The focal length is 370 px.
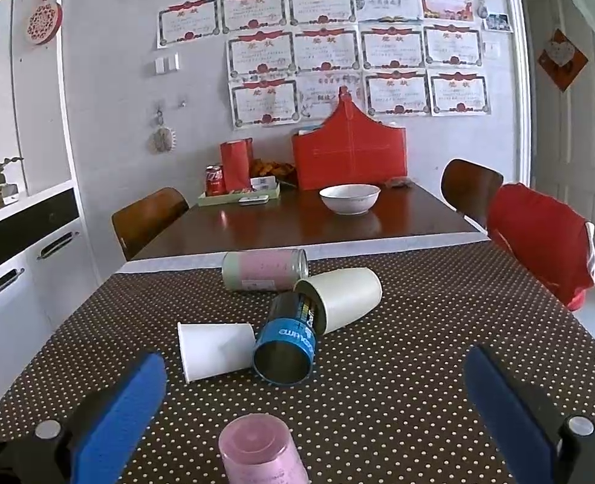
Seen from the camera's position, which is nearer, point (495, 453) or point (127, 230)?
point (495, 453)

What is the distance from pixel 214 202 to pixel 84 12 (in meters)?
1.200

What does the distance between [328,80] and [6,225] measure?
4.629 feet

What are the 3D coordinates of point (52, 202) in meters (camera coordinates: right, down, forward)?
(-1.097, -0.177, 1.401)

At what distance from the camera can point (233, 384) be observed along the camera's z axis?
0.413 meters

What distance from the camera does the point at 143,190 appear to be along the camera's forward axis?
160.5 centimetres

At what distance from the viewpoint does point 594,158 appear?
1.760 m

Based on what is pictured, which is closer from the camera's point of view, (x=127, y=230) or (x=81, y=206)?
(x=127, y=230)

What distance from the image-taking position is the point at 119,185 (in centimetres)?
160.1

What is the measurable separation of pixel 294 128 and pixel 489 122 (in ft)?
2.868

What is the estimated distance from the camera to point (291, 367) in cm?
40.5

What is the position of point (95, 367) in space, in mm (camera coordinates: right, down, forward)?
(-289, 177, 453)

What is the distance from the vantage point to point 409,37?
4.423 feet

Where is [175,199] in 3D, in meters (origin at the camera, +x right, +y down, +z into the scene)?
(-0.462, -0.159, 1.355)

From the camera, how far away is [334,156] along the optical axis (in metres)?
1.328

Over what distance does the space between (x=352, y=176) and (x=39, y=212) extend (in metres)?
1.307

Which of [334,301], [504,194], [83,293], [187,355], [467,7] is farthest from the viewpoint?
[83,293]

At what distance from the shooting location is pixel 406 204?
1058mm

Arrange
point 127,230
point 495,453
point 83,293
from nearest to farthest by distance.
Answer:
point 495,453 → point 127,230 → point 83,293

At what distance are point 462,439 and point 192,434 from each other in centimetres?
26.9

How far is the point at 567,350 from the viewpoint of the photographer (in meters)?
0.363

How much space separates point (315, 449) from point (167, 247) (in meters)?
0.714

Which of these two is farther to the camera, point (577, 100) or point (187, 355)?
point (577, 100)
